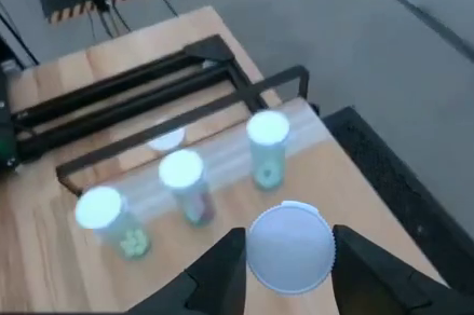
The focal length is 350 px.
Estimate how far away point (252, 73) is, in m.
0.495
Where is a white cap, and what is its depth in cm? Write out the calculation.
Position in the image: (289, 241)
Edge pixels: (270, 208), (311, 289)
Size in pixels = √((311 - 270)² + (289 - 208)²) = 91 px
Real size ≈ 2.6 cm
Depth = focal length · real size / size in pixels = 350 · 2.6 / 91 = 10.0 cm
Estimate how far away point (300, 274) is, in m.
0.099
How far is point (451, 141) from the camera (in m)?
1.416
